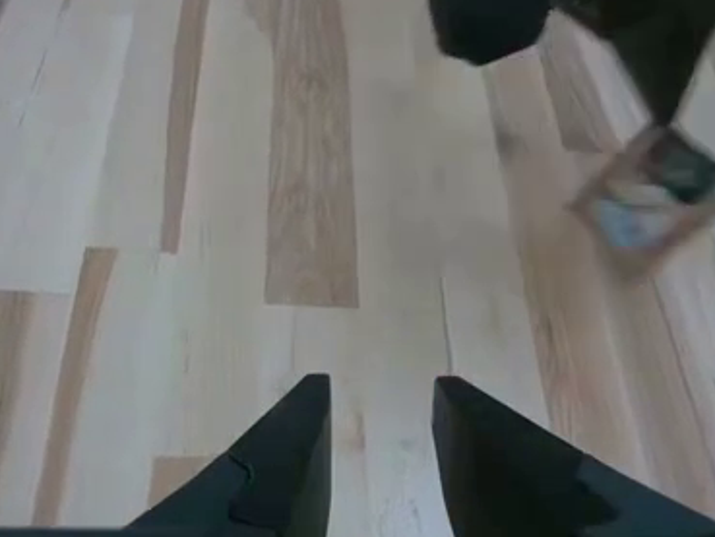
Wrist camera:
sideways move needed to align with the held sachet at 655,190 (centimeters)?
Right: 15.5 cm
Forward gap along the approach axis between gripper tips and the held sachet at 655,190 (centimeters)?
21.4 cm
